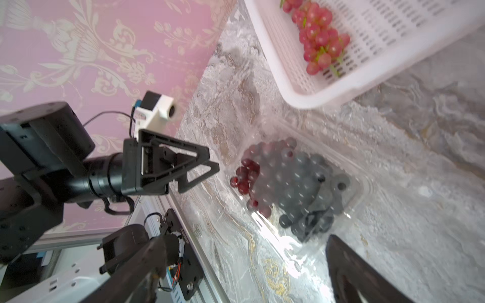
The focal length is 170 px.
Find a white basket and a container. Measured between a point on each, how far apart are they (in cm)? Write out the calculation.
White basket: at (398, 30), depth ≈ 22.5 cm
Container: at (304, 196), depth ≈ 20.1 cm
Offset across the image ≈ 23.9 cm
Depth offset = 22.5 − 20.1 = 2.4 cm
Distance = √(offset across the image² + depth offset²) = √(23.9² + 2.4²) = 24.0 cm
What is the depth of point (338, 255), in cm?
8.7
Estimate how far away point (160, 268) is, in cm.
9.3
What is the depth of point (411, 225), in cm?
18.5
